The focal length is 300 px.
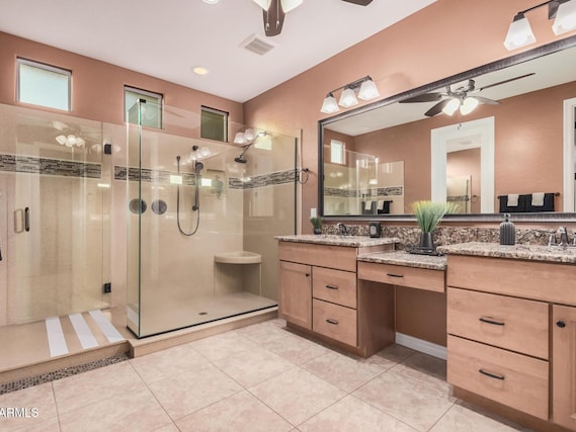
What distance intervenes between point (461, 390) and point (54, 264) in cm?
364

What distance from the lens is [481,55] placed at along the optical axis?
2.04 metres

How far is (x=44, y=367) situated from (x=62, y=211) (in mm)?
1604

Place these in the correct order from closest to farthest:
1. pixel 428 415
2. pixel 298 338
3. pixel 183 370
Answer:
pixel 428 415 < pixel 183 370 < pixel 298 338

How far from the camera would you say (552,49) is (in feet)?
5.75

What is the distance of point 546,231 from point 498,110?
83cm

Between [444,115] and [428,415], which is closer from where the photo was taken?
[428,415]

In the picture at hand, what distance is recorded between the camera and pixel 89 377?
2.02 m

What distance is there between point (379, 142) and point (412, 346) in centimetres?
178

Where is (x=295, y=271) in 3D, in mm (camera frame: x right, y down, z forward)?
(68, 512, 2708)

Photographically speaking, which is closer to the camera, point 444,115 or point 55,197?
point 444,115

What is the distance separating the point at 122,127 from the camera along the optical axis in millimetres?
3337

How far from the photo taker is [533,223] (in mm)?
1835

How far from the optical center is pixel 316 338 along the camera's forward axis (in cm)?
263

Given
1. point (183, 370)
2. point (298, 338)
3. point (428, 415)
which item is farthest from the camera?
point (298, 338)

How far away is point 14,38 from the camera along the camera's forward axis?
279cm

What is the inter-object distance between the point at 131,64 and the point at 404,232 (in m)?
3.36

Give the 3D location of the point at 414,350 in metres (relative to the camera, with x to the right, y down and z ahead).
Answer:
(1.04, 1.11, 2.41)

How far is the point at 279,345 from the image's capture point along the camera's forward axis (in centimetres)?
252

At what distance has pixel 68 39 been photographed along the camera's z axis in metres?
2.84

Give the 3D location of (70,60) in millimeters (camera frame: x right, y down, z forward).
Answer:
(-2226, -1595, 3048)

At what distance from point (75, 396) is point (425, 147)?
2964 millimetres

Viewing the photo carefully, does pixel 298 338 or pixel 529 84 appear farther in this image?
pixel 298 338
